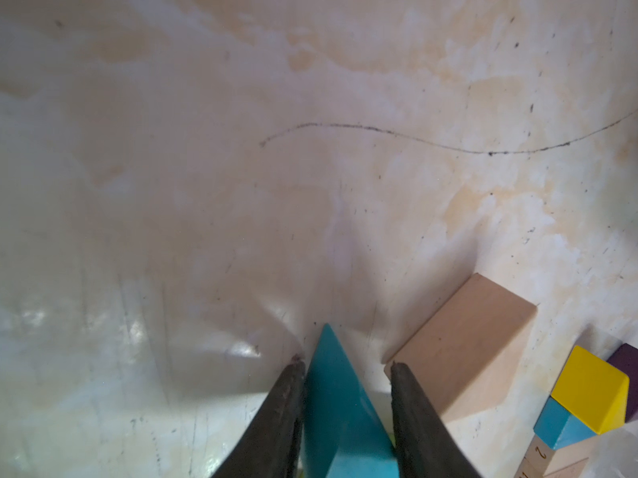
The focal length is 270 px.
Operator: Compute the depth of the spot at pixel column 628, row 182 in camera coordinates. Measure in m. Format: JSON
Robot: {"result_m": 0.136}
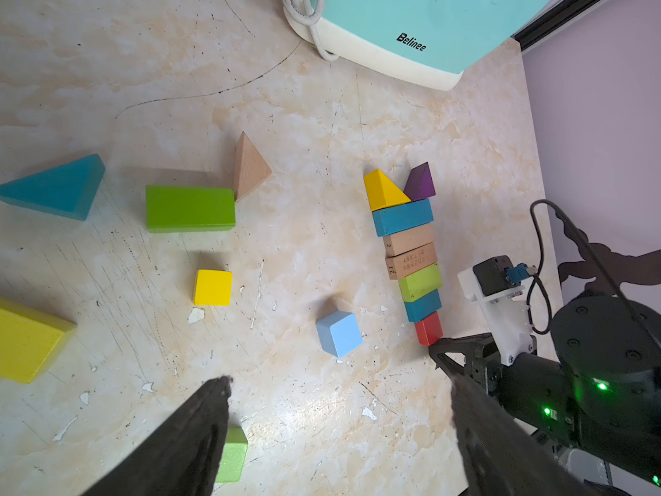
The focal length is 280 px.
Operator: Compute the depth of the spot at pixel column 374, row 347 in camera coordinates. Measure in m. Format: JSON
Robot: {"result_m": 0.316}
